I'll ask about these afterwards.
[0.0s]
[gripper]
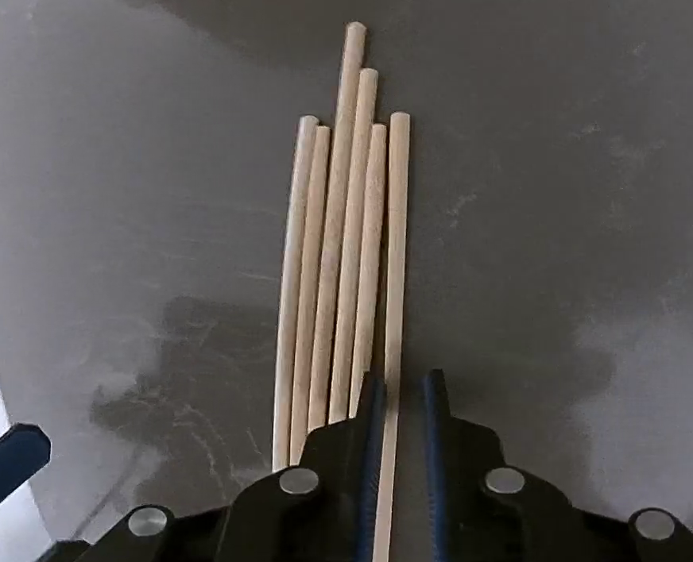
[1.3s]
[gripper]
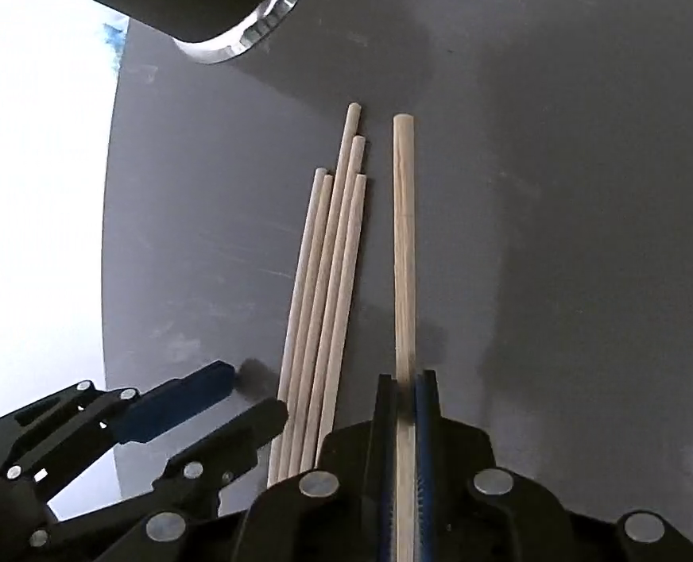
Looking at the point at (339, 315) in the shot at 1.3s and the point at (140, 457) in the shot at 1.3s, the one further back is the point at (140, 457) in the shot at 1.3s.
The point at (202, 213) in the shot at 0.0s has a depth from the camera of 146 mm.
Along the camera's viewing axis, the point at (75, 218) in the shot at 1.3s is 1300 mm out.
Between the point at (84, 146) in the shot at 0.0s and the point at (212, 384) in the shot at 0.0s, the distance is 100 mm.
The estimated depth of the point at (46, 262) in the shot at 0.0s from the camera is 172 mm.
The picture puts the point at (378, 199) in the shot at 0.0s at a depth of 125 mm.
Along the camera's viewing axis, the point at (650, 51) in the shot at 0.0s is 102 mm out.
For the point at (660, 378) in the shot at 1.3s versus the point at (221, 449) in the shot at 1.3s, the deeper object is the point at (221, 449) in the shot at 1.3s.
